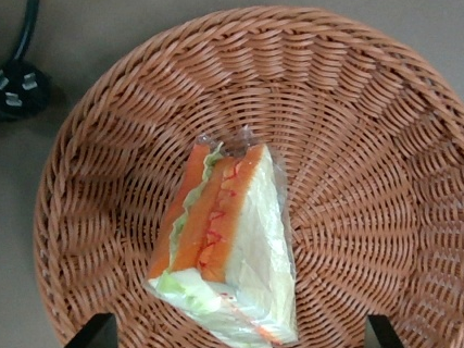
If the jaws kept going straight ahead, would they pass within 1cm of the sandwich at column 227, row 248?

nope

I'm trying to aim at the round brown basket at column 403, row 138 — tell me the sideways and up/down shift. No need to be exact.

10cm right / 6cm up

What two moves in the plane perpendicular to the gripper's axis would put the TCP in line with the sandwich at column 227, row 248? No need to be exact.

1cm left / 2cm up

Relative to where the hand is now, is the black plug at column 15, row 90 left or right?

left

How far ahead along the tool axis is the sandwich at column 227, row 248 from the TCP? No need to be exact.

approximately 3cm

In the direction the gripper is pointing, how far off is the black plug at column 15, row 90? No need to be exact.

approximately 12cm

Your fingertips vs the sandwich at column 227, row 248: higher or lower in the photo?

lower

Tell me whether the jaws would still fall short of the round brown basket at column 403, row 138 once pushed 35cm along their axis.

nope

